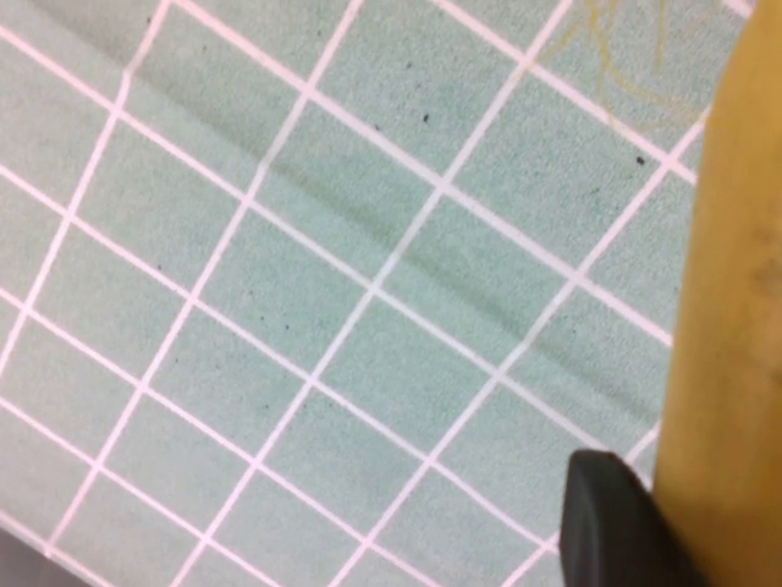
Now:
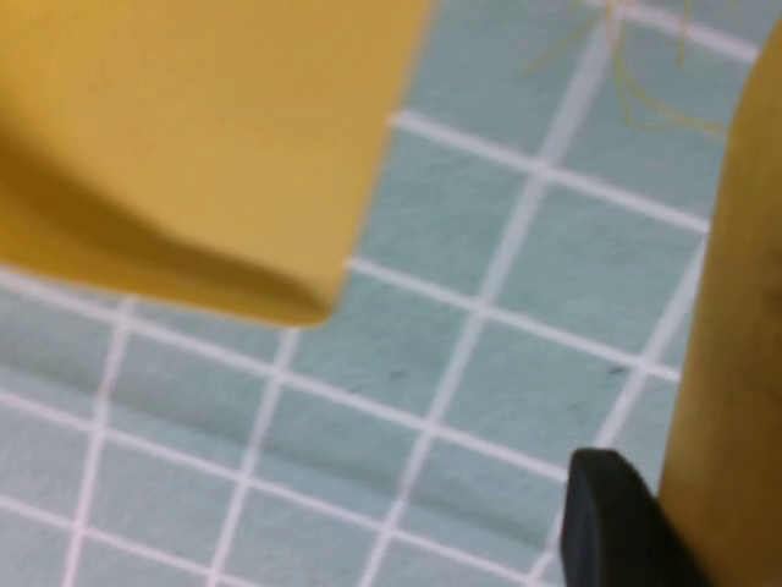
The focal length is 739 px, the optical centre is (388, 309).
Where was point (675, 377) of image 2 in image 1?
[693, 183]
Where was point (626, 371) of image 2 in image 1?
[648, 166]
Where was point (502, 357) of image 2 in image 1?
[533, 124]
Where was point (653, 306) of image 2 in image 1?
[694, 100]
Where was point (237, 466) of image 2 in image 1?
[240, 185]
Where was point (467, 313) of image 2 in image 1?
[511, 67]
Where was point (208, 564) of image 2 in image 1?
[183, 286]
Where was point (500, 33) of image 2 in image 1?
out of view
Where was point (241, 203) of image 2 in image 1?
out of view
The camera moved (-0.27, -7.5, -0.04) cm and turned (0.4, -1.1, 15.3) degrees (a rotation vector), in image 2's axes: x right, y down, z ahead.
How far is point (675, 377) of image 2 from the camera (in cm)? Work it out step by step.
In image 1: (693, 183)
Lens distortion: small
Corrected for the turn = (693, 183) rotated by (-0.4, 1.1, -15.3) degrees = (665, 109)
Disparity in y = 109 - 377 = -268 px
Pixels from centre = 109 - 309 = -200 px
Depth = (focal length · move down - pixels from centre · move ahead) / disparity = (739 · (-7.5) - (-200) · (-0.04)) / (-268) = (-5542.5 - 8) / (-268) = -5550.5 / (-268) = 20.7 cm
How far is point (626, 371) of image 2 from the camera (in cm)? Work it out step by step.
In image 1: (648, 166)
Lens distortion: small
Corrected for the turn = (648, 166) rotated by (-0.4, 1.1, -15.3) degrees = (617, 105)
Disparity in y = 105 - 371 = -266 px
Pixels from centre = 105 - 309 = -204 px
Depth = (focal length · move down - pixels from centre · move ahead) / disparity = (739 · (-7.5) - (-204) · (-0.04)) / (-266) = (-5542.5 - 8.16) / (-266) = -5550.66 / (-266) = 20.9 cm
